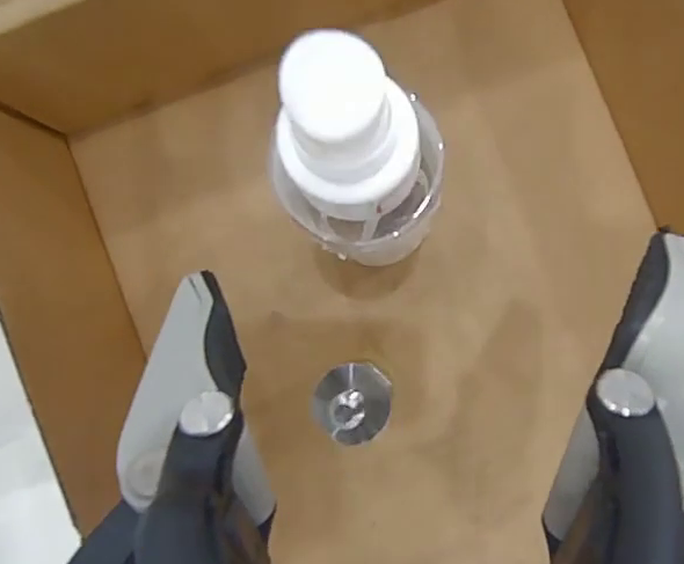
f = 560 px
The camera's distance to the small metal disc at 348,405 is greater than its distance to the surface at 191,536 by 139 mm.
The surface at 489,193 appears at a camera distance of 208 mm.
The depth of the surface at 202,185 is 224 mm.
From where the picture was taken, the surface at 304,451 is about 216 mm away.
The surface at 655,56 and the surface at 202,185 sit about 170 mm from each other.
